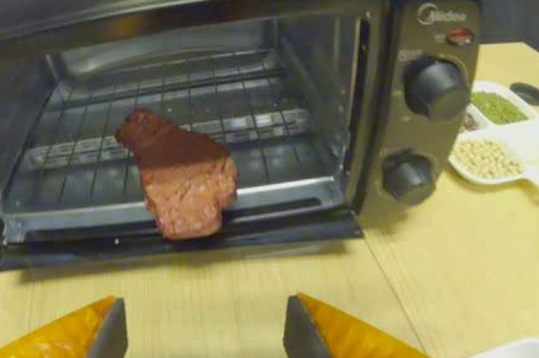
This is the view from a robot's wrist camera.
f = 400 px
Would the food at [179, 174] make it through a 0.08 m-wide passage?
yes

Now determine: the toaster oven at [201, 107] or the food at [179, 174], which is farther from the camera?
the toaster oven

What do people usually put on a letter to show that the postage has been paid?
A postage stamp

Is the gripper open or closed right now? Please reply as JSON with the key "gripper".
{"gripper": "open"}

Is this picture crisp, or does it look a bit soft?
A bit soft and blurry

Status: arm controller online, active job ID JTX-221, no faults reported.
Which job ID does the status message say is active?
JTX-221

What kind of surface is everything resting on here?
The things are on a light, yellowish wood-look tabletop.

